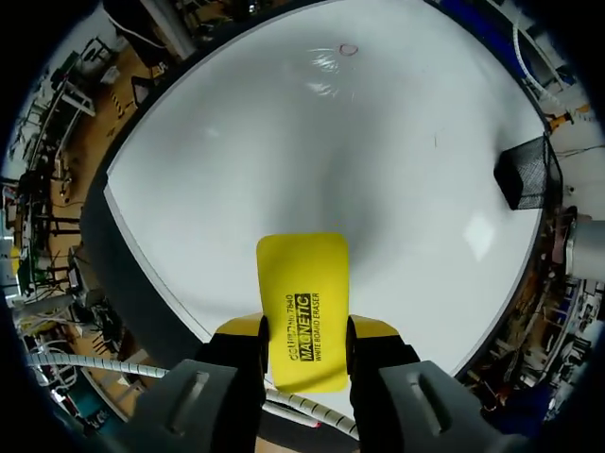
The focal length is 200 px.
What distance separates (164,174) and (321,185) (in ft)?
0.584

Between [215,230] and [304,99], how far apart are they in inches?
6.40

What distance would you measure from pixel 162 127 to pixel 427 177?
0.320m

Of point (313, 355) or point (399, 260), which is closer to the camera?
point (313, 355)

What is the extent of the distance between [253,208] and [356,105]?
5.96 inches

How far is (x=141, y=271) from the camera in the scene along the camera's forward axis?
177 mm

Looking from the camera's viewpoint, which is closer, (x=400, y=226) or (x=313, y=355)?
(x=313, y=355)

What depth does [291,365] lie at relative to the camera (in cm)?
9.1

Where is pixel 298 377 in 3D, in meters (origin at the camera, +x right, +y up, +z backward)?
(-0.005, -0.083, -0.091)

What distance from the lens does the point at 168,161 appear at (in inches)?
6.99

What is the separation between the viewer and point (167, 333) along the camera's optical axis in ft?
0.579

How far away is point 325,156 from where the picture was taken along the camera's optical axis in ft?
0.579

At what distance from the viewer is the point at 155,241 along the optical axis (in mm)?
177

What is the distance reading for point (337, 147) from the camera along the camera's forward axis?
0.176 m

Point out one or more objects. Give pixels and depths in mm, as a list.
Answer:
- yellow eraser (302, 302): 93 mm

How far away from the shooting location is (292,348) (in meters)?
0.091

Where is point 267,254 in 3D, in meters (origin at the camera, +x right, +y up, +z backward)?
(-0.019, -0.011, -0.096)
